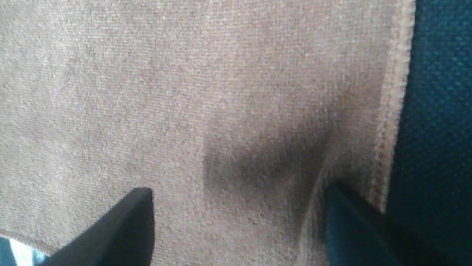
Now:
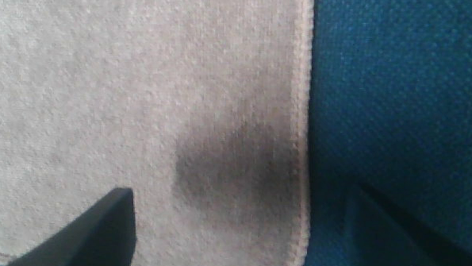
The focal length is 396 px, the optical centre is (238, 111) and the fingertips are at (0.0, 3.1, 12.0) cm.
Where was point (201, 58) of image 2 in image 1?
[279, 63]
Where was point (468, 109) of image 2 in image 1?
out of view
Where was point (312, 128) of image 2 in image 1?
[404, 139]
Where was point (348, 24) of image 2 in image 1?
[463, 18]
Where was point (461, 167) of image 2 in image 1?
out of view
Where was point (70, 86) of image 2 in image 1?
[145, 93]
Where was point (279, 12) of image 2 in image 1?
[372, 7]
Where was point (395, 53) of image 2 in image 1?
out of view
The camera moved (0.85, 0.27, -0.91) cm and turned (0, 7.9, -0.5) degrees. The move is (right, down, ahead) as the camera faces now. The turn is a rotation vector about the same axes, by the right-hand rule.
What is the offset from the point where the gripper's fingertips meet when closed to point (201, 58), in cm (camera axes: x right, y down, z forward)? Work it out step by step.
Match in image 1: (279, 63)
Lens distortion: small
Corrected for the turn = (279, 63) rotated by (0, -7.9, 0.5) degrees = (225, 63)
Disparity in x = 225 - 201 = 24 px
Pixels from centre = 225 - 238 = -13 px
Depth = (focal length * move right - pixels from centre * move ahead) / disparity = (396 * 0.85 - (-13) * (-0.91)) / 24 = (336.6 - 11.83) / 24 = 324.77 / 24 = 13.5 cm
Right of the camera = (x - centre x) * depth / focal length = (201 - 238) * 13.5 / 396 = -1.3 cm
Down from the camera = (y - centre y) * depth / focal length = (58 - 111) * 13.5 / 396 = -1.8 cm
From the fingertips = (right, down, depth) - fingertips = (-1.3, -1.8, 13.5) - (0.0, 3.1, 12.0) = (-1.3, -4.9, 1.5) cm
If I closed now, would that point be between the fingertips? no
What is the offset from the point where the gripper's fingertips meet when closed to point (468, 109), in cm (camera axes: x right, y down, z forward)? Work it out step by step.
Match in image 1: out of view, so can't triangulate
Estimated depth: about 10.7 cm
Right of the camera = (x - centre x) * depth / focal length = (468 - 238) * 10.7 / 396 = 6.2 cm
Down from the camera = (y - centre y) * depth / focal length = (109 - 111) * 10.7 / 396 = -0.1 cm
From the fingertips = (right, down, depth) - fingertips = (6.2, -0.1, 10.7) - (0.0, 3.1, 12.0) = (6.2, -3.2, -1.3) cm
If I closed now, would that point be between the fingertips? no
